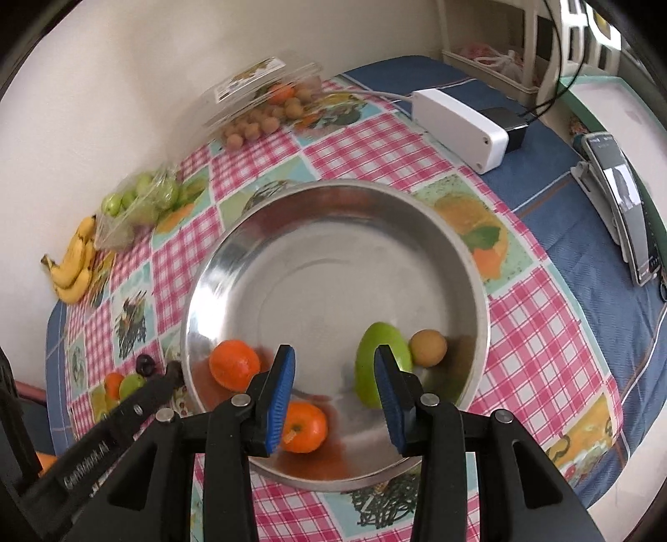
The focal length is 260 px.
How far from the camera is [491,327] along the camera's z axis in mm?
157

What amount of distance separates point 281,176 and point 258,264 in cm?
11.0

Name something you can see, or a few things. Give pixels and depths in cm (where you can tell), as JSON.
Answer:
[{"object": "white adapter", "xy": [459, 129], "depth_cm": 19.1}, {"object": "steel plate", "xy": [334, 234], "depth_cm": 21.6}, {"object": "small brown fruit", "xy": [427, 347], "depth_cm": 14.7}, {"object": "green mango", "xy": [367, 356], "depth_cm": 15.0}, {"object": "phone", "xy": [625, 200]}]

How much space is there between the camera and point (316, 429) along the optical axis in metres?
0.15

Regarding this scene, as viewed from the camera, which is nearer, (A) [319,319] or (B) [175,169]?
(A) [319,319]

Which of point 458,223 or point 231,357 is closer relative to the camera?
point 231,357

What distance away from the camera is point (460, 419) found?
6.3 centimetres

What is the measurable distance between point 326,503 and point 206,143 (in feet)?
1.71

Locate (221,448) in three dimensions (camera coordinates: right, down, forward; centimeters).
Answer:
(-2.9, 4.3, 5.3)

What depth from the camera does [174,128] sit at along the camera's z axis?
0.32 meters

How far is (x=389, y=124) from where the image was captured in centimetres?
25.2

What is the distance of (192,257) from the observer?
10.23 inches

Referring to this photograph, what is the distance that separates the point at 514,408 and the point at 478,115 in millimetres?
253

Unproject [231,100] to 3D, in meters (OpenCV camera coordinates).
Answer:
(-0.126, -0.233, 0.239)

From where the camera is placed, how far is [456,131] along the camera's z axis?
0.640ft

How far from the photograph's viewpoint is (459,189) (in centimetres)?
20.3

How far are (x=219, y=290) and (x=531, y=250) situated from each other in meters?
0.28

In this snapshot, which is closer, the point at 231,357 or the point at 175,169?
the point at 231,357
